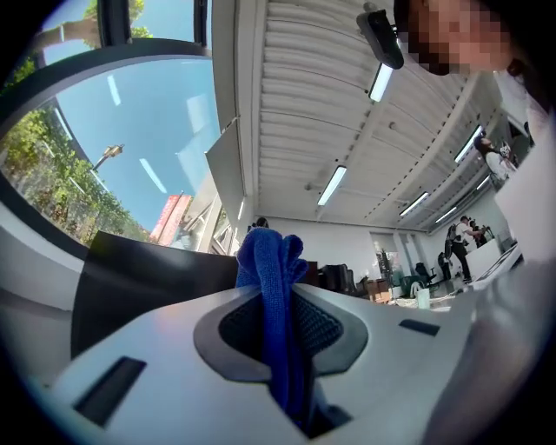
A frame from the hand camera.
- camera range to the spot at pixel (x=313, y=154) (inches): 97.8
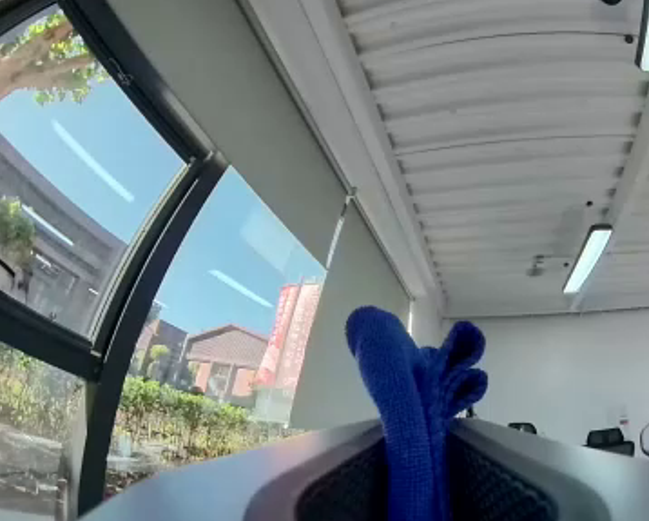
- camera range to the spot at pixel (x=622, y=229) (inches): 64.4
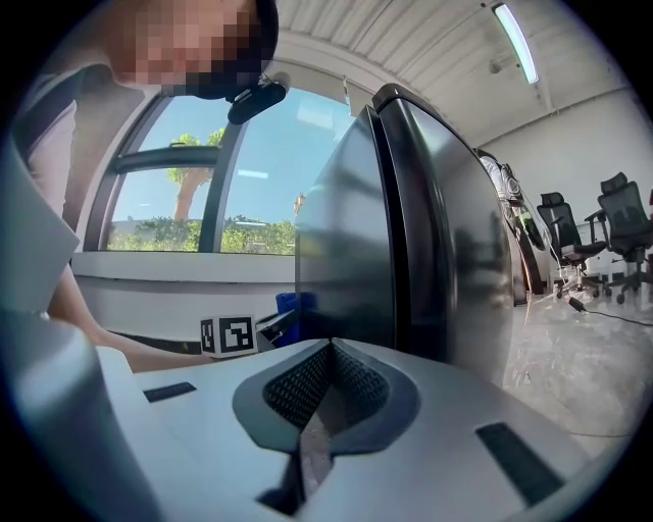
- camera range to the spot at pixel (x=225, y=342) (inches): 7.5
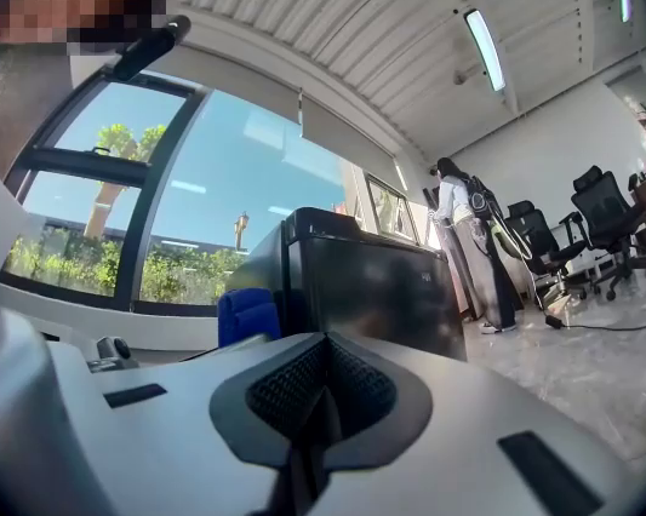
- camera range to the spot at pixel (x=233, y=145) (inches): 41.0
